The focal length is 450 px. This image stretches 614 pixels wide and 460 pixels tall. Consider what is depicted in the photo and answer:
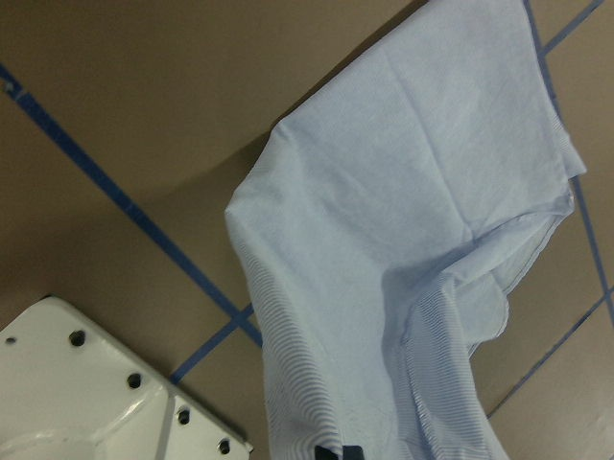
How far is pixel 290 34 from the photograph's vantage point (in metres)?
0.343

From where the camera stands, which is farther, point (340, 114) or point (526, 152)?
point (526, 152)

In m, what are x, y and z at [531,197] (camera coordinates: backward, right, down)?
(-0.495, 0.248, -0.039)

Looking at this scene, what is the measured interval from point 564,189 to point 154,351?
0.474m

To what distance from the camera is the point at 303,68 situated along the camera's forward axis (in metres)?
0.353

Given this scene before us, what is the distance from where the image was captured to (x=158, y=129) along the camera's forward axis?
0.320m

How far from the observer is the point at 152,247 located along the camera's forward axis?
0.338 m

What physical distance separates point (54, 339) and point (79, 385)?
42mm

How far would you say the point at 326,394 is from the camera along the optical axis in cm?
17.3

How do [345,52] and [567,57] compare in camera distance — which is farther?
[567,57]

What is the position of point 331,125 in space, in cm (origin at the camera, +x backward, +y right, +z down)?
(-36.4, 2.0, -8.8)

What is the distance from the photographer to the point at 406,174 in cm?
40.1

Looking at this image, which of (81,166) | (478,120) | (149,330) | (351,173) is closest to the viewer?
(81,166)

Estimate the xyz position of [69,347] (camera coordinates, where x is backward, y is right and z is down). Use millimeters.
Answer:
(-322, -172, 83)

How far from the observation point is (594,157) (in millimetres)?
551

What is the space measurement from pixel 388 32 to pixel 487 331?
353 millimetres

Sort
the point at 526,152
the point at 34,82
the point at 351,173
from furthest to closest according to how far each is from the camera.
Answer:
the point at 526,152
the point at 351,173
the point at 34,82

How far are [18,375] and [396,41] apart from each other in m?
0.386

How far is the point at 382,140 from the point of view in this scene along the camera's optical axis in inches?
15.09

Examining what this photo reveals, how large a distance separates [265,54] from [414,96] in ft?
0.448

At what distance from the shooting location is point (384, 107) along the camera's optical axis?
379 millimetres

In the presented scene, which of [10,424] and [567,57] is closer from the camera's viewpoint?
[10,424]
